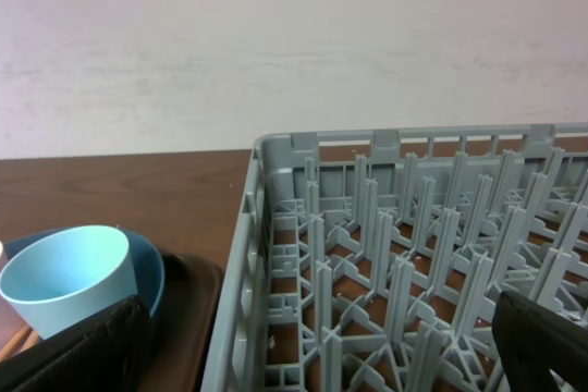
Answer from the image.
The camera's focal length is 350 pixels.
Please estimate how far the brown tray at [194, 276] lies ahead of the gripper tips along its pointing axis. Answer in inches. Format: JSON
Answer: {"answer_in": 8.2}
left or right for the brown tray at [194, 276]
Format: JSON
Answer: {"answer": "left"}
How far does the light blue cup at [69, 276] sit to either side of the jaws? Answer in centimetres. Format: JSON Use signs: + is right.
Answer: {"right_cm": -18.9}
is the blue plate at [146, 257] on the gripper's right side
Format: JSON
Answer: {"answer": false}
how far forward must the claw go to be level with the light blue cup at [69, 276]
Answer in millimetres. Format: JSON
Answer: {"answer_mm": 145}
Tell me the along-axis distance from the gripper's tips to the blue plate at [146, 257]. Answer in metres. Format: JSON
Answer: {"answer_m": 0.182}
